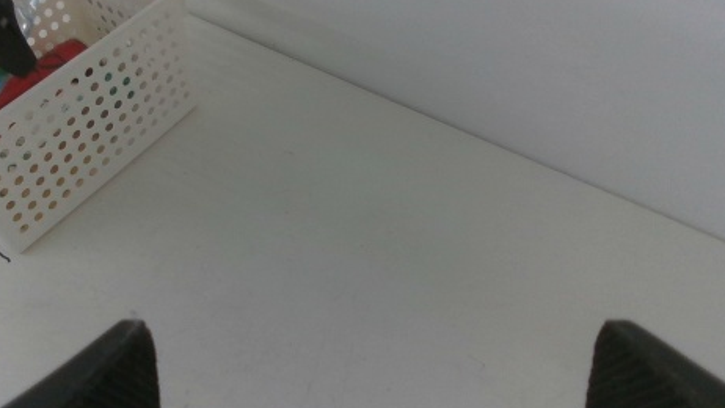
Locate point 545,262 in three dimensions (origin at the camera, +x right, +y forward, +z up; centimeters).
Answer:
(15.6, 61.6, -5.0)

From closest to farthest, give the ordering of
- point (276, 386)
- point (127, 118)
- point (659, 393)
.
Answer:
point (659, 393) < point (276, 386) < point (127, 118)

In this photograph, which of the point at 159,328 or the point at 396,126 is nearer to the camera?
the point at 159,328

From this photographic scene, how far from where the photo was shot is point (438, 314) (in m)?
0.584

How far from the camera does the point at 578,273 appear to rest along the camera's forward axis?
60.7 cm

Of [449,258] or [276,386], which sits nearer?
[276,386]

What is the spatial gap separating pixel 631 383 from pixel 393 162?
591 mm

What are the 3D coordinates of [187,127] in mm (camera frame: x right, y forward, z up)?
(-177, 712, 77)

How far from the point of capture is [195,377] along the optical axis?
1.786ft

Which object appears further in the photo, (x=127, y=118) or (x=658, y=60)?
(x=127, y=118)

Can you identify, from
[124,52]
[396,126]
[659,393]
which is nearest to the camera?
[659,393]

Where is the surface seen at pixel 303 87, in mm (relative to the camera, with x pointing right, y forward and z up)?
(-63, 751, 125)

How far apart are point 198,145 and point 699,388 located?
0.642m

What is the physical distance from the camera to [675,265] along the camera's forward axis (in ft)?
2.005

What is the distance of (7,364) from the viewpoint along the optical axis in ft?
1.807

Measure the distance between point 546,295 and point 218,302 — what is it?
27.0cm

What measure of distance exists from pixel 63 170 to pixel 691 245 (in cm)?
54.1

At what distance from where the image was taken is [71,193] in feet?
2.051

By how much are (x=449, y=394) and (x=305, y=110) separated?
330mm

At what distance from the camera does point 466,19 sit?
24.65 inches

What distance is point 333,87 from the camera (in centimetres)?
75.1

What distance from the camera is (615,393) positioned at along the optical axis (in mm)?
110

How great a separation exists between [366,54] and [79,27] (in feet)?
1.015
